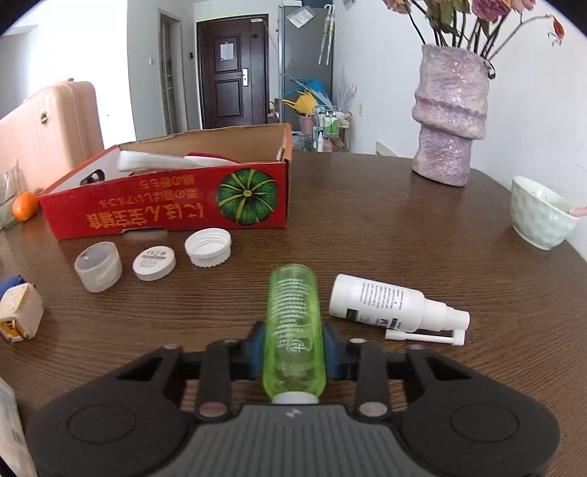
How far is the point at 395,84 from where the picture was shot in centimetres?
98.2

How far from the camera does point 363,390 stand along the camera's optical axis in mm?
66

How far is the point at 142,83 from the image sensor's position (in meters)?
2.070

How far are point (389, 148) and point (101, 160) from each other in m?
1.178

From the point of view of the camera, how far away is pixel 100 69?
1.622 meters

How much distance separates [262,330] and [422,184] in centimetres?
38.8

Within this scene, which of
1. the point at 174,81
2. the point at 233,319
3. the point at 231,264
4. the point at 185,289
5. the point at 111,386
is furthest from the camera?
the point at 174,81

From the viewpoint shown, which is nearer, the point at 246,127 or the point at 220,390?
the point at 220,390

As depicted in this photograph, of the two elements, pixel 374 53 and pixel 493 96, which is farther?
pixel 374 53

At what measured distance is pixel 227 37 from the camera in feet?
10.299

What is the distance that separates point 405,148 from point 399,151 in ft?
0.205

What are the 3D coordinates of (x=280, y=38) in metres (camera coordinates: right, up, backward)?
(-0.144, 2.298, -2.058)

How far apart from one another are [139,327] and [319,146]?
1909mm

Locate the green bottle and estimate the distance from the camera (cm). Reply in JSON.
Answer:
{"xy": [294, 323], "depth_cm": 12.8}

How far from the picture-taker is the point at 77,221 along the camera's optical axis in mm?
252

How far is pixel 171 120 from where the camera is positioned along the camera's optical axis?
3.068 metres

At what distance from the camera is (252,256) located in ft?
0.784

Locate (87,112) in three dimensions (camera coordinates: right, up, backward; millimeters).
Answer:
(-423, 312, -369)
